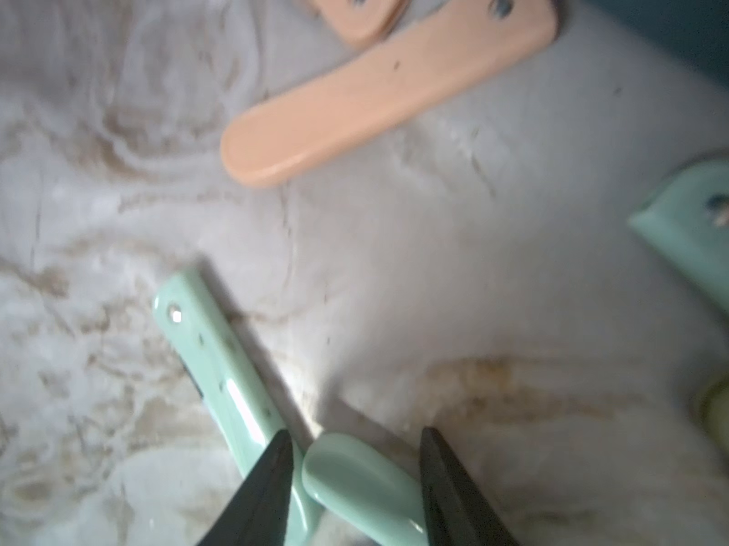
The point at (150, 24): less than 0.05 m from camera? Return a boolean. false
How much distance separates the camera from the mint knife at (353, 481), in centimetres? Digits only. 9.6
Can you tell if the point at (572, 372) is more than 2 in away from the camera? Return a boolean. true
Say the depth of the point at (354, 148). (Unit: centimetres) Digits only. 9.6
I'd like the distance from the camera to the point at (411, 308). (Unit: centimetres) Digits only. 9.5
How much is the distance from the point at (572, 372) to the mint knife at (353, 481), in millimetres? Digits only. 71
